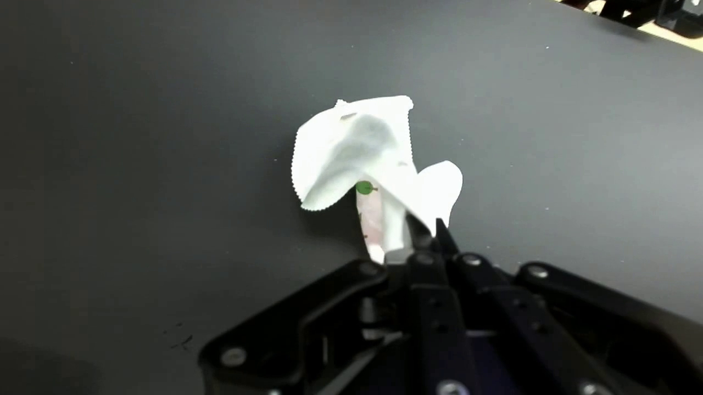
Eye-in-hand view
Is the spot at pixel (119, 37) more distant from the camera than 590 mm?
Nope
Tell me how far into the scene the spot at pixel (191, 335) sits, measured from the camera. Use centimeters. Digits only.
37.6
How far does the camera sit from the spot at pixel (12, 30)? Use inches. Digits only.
13.5
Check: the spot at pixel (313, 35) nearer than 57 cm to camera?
Yep
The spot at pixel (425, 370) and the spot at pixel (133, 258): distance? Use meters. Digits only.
0.361
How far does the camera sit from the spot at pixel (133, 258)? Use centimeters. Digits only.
36.5
